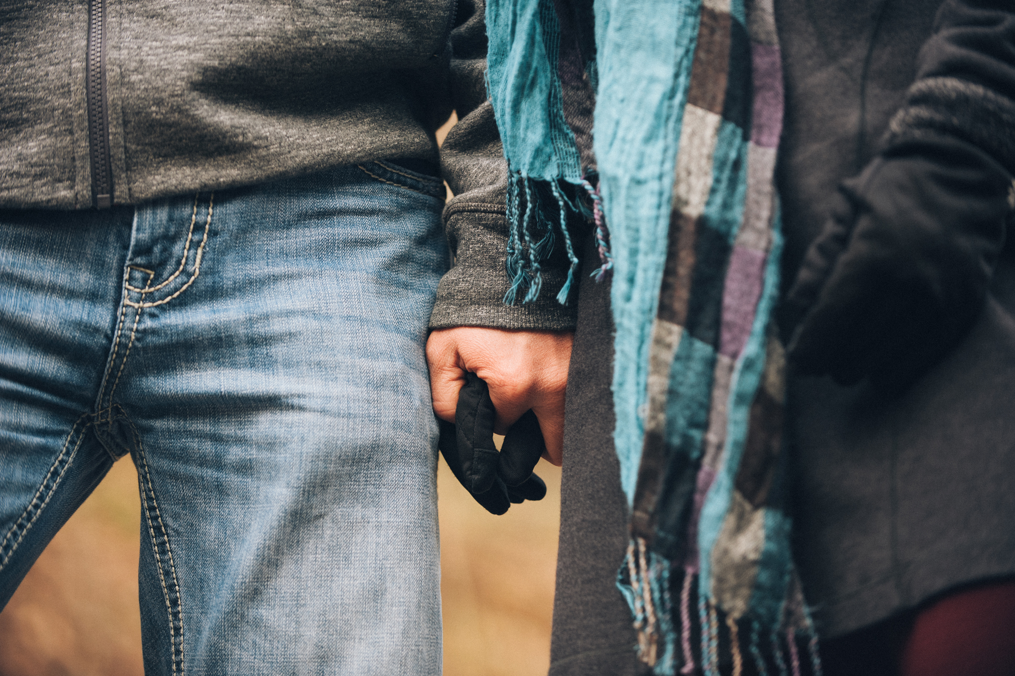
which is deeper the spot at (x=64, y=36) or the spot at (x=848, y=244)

the spot at (x=64, y=36)

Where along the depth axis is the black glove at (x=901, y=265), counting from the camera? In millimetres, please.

426 millimeters

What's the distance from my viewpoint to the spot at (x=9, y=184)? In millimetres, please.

620 millimeters

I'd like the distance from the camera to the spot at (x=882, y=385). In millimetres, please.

466 millimeters

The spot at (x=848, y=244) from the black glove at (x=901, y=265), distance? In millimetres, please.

32 millimeters

